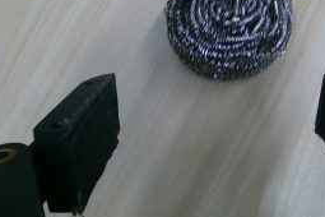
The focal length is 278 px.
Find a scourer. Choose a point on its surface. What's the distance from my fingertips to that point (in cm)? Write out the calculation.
Where the fingertips would meet: at (217, 91), depth ≈ 11.4 cm
Scourer: at (230, 15), depth ≈ 11.6 cm
Forward = object depth − fingertip depth = 11.6 − 11.4 = 0.2 cm
Right of the fingertips ≈ 0.6 cm
Down from the fingertips ≈ -3.1 cm
Straight-line distance = √(forward² + right² + down²) = √(0.2² + 0.6² + (-3.1)²) = 3.2 cm
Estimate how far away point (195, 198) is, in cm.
14.0
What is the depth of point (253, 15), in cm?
11.6
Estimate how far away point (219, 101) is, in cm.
14.9
